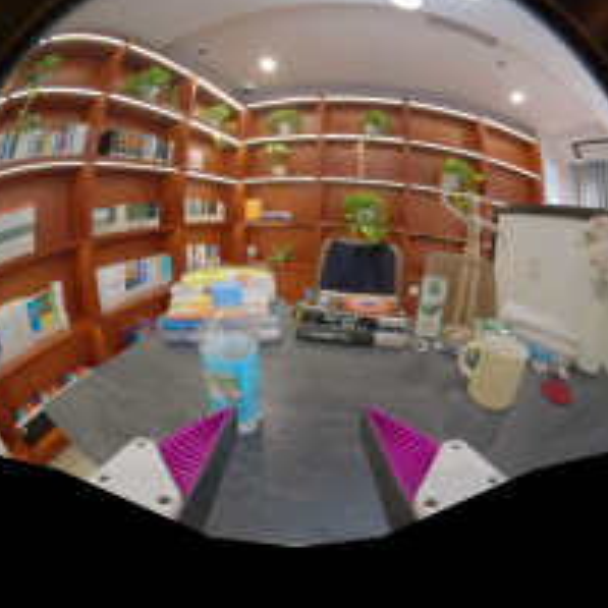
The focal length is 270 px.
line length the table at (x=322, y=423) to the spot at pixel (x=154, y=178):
7 feet
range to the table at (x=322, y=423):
1 foot
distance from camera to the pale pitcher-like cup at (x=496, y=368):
1 foot
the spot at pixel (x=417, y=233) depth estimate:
7 feet
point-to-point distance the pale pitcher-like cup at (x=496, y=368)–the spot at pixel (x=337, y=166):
8 feet
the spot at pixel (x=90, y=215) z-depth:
3 feet
